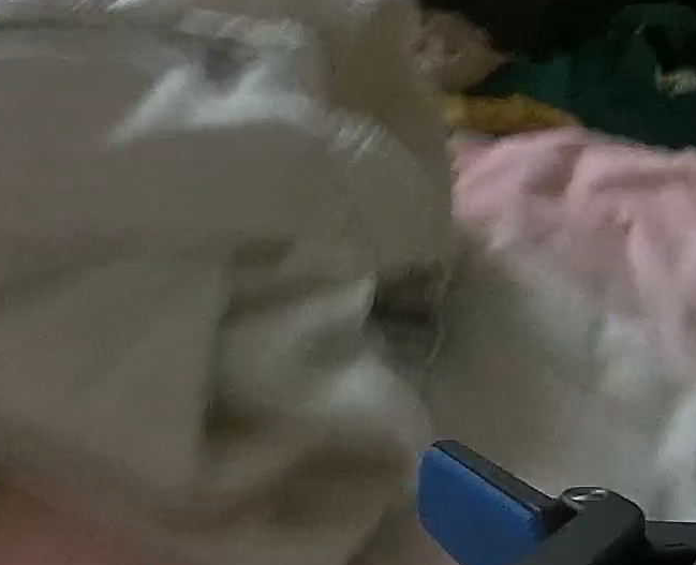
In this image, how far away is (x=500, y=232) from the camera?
16.62 inches

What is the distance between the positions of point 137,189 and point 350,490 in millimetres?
125

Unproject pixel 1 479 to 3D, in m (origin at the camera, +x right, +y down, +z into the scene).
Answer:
(-0.122, 0.073, 0.263)

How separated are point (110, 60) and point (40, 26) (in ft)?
0.095

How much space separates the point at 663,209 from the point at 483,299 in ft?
0.491

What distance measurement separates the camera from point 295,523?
0.262m

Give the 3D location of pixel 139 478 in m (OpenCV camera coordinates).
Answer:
(-0.065, 0.064, 0.247)

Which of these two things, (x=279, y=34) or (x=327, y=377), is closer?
(x=327, y=377)

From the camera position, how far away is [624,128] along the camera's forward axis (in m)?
1.045

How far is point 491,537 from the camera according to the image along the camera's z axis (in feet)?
0.395

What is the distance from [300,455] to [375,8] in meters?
0.239

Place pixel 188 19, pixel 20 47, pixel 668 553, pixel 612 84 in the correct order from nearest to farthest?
pixel 668 553 → pixel 20 47 → pixel 188 19 → pixel 612 84

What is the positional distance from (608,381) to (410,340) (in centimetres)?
9.3

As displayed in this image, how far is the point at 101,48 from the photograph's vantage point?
264mm

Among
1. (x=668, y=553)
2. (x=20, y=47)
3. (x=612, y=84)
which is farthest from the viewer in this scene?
(x=612, y=84)

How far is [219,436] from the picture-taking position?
0.849 ft

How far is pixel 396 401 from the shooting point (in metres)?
0.271

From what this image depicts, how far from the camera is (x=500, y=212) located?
0.434 m

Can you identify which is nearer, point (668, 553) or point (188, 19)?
point (668, 553)

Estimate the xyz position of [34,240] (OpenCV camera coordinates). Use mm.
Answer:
(-103, -14, 250)

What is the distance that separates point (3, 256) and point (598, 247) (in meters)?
0.303

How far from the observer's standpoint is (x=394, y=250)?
1.076 feet

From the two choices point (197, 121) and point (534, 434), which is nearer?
point (197, 121)
